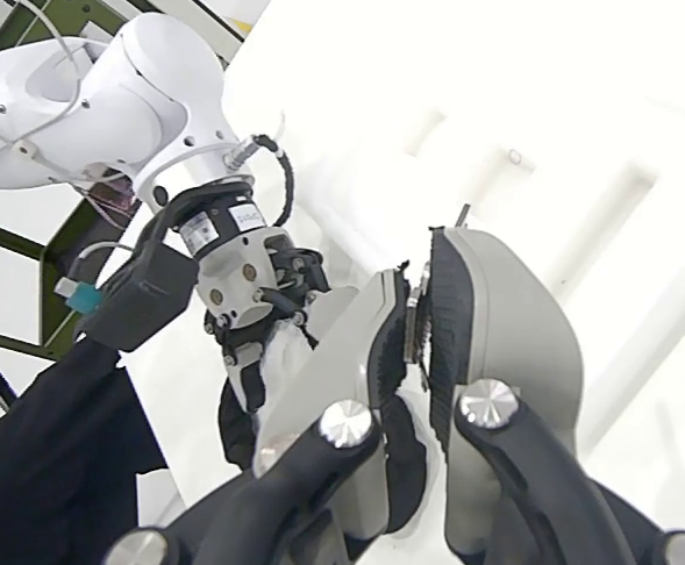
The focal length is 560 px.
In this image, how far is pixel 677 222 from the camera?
25.8 centimetres

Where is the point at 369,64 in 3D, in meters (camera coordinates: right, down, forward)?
(0.023, -0.212, 0.545)

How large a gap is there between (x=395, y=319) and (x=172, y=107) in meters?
0.33

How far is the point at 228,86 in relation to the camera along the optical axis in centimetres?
74.7

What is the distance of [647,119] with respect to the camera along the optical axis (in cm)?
29.0

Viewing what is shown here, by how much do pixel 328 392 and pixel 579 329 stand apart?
22.0 centimetres

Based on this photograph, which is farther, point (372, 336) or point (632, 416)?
point (632, 416)

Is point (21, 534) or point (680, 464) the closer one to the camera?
point (680, 464)

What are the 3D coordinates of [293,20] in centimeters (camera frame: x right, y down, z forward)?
(-6.1, -31.5, 68.2)

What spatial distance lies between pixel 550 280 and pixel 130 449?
0.69 meters

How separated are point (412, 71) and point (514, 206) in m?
0.18

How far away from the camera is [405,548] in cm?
35.3

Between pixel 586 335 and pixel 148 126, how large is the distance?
31.4 cm

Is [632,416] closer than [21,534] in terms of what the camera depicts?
Yes

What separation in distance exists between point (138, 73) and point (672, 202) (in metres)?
0.34

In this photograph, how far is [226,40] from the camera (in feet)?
5.53

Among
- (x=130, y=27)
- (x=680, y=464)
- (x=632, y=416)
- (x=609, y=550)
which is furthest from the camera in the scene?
(x=130, y=27)

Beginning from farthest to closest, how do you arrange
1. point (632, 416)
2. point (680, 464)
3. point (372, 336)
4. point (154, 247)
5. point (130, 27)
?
1. point (130, 27)
2. point (154, 247)
3. point (632, 416)
4. point (680, 464)
5. point (372, 336)

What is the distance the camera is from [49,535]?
71.2cm

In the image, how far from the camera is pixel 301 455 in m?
0.08

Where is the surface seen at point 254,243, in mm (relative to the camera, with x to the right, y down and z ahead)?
(-59, -25, 384)

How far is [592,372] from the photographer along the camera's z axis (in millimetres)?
264

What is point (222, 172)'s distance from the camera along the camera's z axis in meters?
0.39
